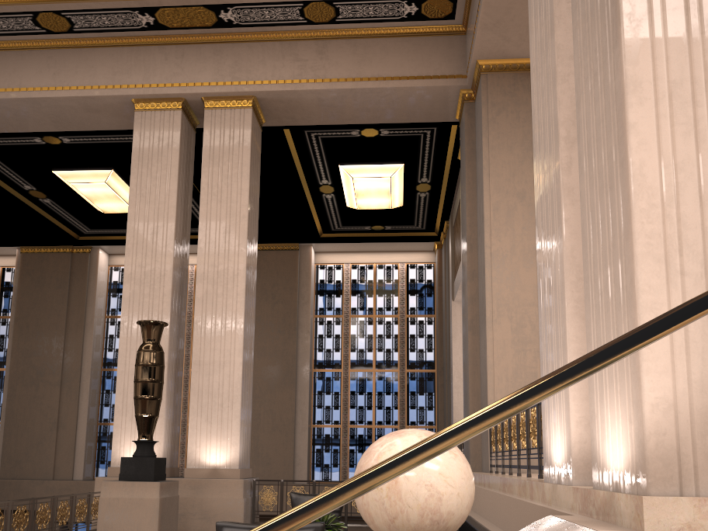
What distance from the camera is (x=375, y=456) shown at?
2662 millimetres

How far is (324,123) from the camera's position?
10911mm

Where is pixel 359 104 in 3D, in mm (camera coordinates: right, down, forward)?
(71, -2326, 10344)

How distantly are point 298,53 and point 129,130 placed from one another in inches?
121

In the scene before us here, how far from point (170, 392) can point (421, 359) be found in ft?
26.9

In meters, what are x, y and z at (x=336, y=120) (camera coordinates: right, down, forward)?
(-0.27, -2.19, 10.82)

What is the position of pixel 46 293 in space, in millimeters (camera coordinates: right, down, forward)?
(-7526, 693, 16663)

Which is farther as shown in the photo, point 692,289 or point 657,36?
point 657,36

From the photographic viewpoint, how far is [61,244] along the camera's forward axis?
1679 cm

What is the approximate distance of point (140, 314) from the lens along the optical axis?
9.37 metres

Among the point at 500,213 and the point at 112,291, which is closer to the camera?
the point at 500,213

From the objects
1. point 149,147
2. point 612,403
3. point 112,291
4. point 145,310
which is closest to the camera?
point 612,403

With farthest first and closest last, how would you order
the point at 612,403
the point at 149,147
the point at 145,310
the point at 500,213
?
the point at 149,147, the point at 145,310, the point at 500,213, the point at 612,403

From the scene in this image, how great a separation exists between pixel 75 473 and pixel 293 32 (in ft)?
36.8

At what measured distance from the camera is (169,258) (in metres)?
9.58

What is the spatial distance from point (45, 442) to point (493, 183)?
1243cm

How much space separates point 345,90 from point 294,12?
121cm

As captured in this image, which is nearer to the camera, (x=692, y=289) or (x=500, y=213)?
(x=692, y=289)

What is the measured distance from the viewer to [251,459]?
15.2 m

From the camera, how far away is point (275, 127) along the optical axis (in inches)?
435

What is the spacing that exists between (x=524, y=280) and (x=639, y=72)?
5806 millimetres

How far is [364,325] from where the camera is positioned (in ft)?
54.5

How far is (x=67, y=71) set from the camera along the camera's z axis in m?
10.3
